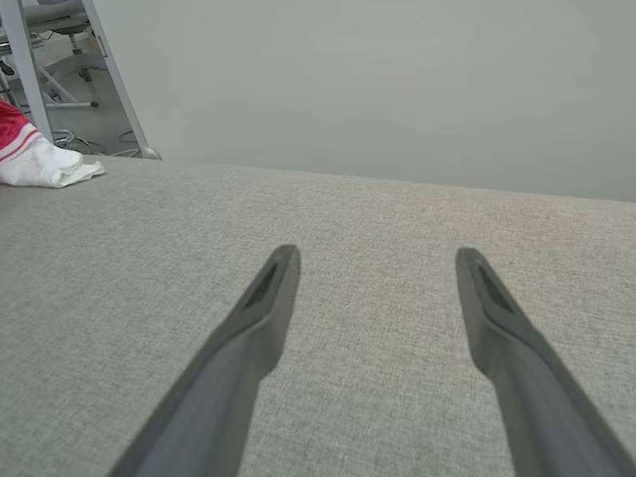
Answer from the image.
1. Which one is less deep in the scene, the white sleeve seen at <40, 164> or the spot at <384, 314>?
the spot at <384, 314>
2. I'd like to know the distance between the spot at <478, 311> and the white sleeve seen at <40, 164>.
47.4 centimetres
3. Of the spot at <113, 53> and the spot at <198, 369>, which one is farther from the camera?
the spot at <113, 53>
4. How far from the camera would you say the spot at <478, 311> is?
8.4 centimetres
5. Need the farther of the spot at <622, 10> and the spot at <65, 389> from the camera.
the spot at <622, 10>
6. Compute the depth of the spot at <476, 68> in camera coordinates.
44.7 centimetres
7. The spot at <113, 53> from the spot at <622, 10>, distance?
78.5 centimetres
